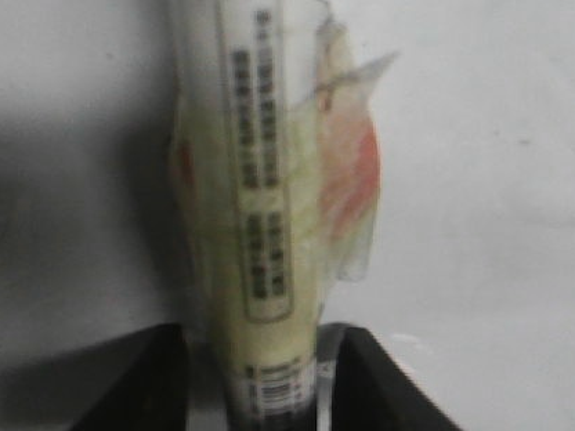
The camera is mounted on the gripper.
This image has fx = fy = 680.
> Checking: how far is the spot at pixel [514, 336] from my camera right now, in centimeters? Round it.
14 centimeters
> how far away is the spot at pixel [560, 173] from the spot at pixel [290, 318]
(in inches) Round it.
2 inches
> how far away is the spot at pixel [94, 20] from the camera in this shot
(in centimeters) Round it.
9 centimeters
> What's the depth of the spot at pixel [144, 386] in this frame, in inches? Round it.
4 inches
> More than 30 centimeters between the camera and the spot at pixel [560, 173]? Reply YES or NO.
NO
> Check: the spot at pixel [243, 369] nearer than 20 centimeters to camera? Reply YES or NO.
YES
